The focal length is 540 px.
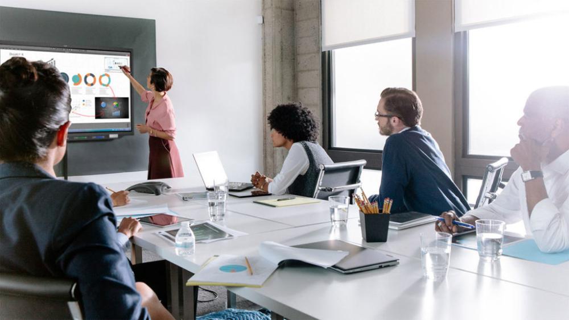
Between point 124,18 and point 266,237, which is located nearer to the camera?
point 266,237

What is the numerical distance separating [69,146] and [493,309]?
4.45 metres

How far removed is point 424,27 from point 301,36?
1.76 metres

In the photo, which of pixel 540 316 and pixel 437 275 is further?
pixel 437 275

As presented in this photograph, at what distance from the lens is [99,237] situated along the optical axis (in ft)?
3.76

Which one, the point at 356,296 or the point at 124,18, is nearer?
the point at 356,296

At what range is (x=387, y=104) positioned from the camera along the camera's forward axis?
2910 millimetres

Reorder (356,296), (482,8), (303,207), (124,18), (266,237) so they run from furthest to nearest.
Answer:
(124,18)
(482,8)
(303,207)
(266,237)
(356,296)

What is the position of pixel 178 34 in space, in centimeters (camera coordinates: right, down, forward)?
(-109, -129, 555)

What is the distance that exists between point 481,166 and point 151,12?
342 cm

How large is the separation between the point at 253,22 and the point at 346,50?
1130mm

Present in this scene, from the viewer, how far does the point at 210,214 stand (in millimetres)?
2438

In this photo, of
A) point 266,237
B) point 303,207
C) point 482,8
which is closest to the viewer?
point 266,237

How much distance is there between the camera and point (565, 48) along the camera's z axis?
396 centimetres

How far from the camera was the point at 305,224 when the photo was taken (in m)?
2.28

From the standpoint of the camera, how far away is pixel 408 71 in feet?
16.8

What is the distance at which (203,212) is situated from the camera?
2.62 metres

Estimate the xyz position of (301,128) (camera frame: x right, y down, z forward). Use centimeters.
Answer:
(12, -21, 360)

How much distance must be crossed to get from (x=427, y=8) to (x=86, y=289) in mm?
4264

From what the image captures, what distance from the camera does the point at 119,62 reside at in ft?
16.7

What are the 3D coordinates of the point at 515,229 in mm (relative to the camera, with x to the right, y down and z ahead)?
(1773, 532, 4141)

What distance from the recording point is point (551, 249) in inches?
68.2

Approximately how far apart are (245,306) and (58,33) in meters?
3.01
